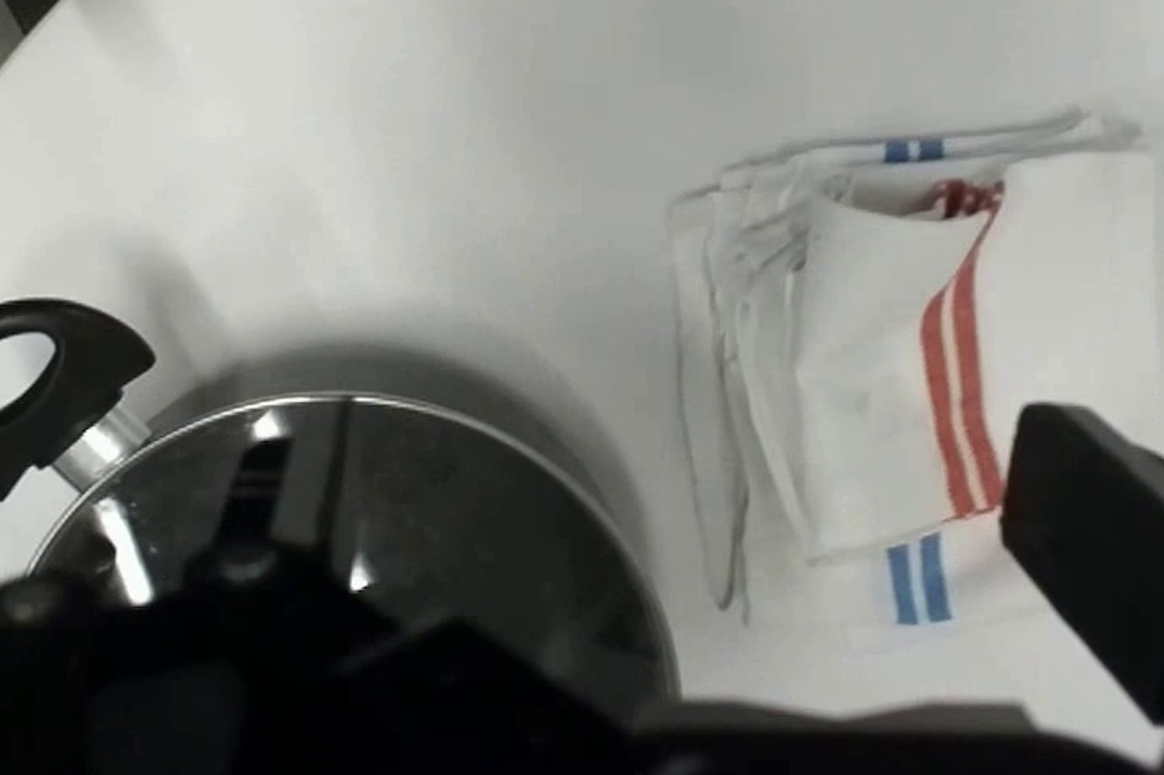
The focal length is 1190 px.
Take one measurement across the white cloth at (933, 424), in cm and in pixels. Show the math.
True span ≈ 21.7 cm
Edge pixels: (896, 139), (960, 621)
Span in the image = √((960 − 896)² + (621 − 139)²) = 486 px
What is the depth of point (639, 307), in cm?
52.1
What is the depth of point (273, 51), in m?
0.501
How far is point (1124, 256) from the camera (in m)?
0.480
